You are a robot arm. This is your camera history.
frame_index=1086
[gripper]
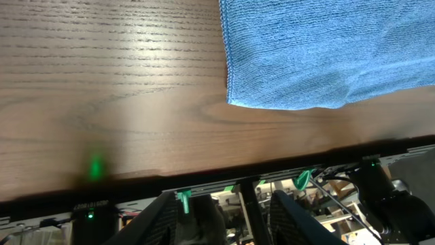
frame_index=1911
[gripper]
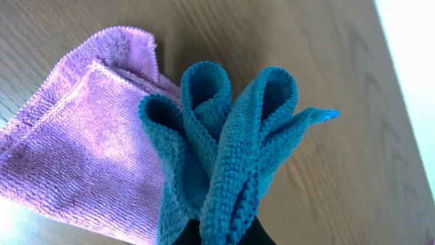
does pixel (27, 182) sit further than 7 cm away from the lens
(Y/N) Y.
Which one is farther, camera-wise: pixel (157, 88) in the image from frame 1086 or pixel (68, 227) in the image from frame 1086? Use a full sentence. Of the pair pixel (157, 88) in the image from frame 1086 and pixel (68, 227) in the image from frame 1086, the one farther out is pixel (68, 227) in the image from frame 1086.
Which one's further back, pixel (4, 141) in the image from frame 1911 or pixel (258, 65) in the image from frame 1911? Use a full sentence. Checking pixel (4, 141) in the image from frame 1911 against pixel (258, 65) in the image from frame 1911, the farther from the camera turns out to be pixel (258, 65) in the image from frame 1911.
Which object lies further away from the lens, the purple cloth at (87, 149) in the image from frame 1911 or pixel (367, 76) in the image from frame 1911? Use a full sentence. Looking at the purple cloth at (87, 149) in the image from frame 1911 and pixel (367, 76) in the image from frame 1911, the one further back is pixel (367, 76) in the image from frame 1911.
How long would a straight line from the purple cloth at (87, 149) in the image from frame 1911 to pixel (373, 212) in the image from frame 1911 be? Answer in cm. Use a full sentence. The straight-line distance between the purple cloth at (87, 149) in the image from frame 1911 and pixel (373, 212) in the image from frame 1911 is 52.0 cm.
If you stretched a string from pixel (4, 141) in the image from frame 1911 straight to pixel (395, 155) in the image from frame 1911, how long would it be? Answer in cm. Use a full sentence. Measured point to point, pixel (4, 141) in the image from frame 1911 and pixel (395, 155) in the image from frame 1911 are 61.7 cm apart.
